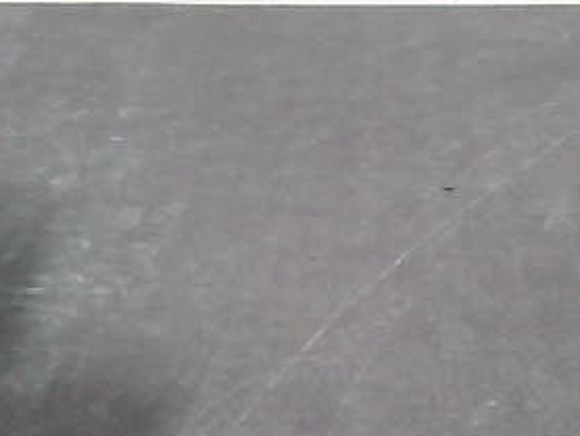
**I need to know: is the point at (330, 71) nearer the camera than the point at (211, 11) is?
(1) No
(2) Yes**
2

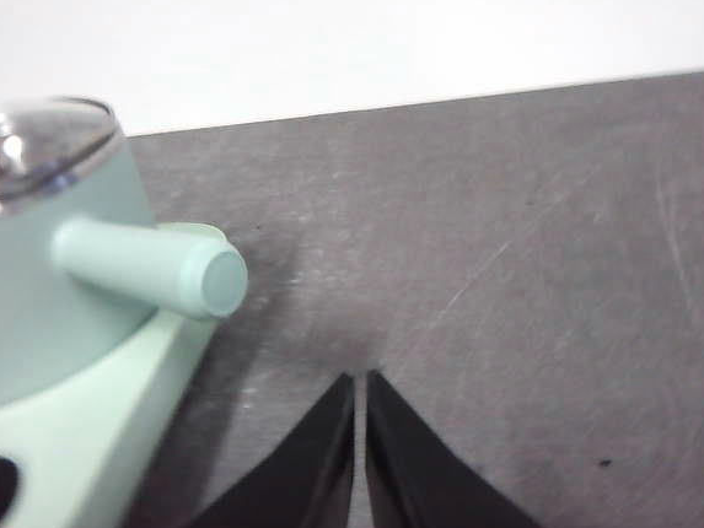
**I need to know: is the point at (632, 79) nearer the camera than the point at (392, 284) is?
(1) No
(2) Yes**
1

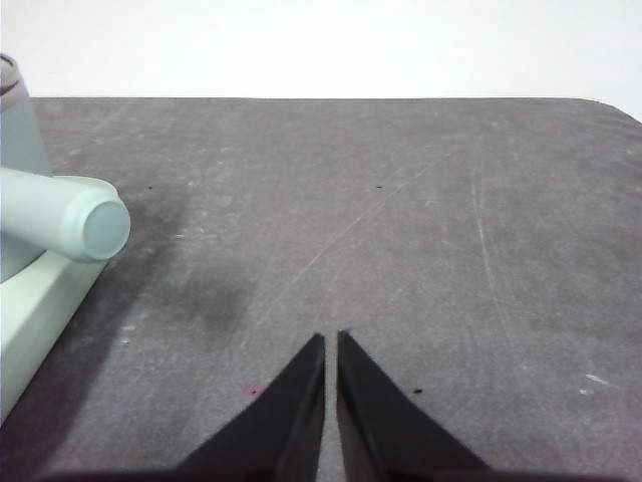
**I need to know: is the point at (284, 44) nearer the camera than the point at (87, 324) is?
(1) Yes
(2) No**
2

